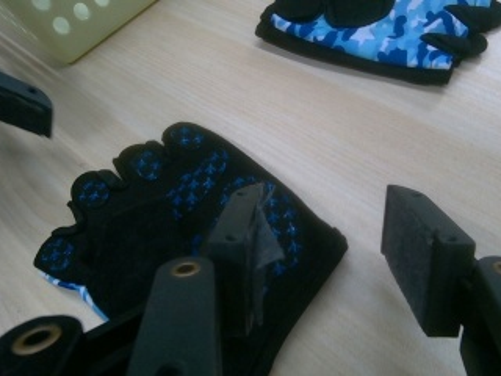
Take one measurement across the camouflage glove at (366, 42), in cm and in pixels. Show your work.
Real size ≈ 11.5 cm
Opposite edges: (266, 42), (486, 42)
Size in pixels = 486 − 266 = 220 px
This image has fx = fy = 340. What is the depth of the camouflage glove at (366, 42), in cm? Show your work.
Depth = focal length × real size / size in pixels = 340 × 11.5 / 220 = 17.8 cm
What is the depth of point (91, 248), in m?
0.14
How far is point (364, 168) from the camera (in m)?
0.15
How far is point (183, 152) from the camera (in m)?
0.16
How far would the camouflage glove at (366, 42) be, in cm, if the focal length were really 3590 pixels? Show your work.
Depth = focal length × real size / size in pixels = 3590 × 11.5 / 220 = 187.7 cm
